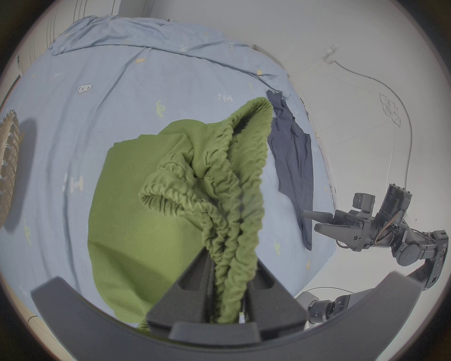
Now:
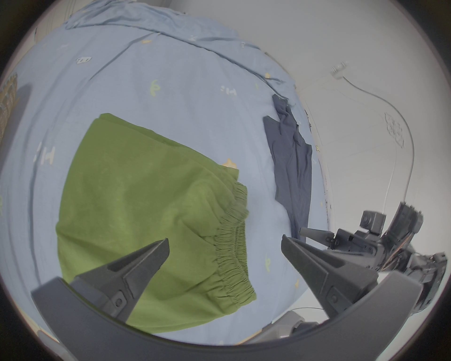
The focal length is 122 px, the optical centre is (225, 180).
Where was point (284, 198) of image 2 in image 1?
[286, 188]
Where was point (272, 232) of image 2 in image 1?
[279, 219]
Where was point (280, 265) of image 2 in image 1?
[289, 248]
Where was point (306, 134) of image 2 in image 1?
[304, 123]
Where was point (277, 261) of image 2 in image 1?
[286, 245]
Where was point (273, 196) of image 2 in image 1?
[276, 188]
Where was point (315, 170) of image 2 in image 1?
[316, 157]
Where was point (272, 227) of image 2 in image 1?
[278, 215]
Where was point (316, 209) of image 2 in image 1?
[320, 195]
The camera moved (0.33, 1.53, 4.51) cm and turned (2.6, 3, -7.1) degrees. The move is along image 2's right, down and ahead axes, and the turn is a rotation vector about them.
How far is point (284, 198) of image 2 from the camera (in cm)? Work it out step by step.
Same point in image 1: (286, 188)
Lens distortion: too large to triangulate
Depth by eye ≈ 31.7 cm
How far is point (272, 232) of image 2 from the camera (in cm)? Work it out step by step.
Same point in image 1: (279, 219)
Lens distortion: too large to triangulate
Depth by eye ≈ 27.8 cm
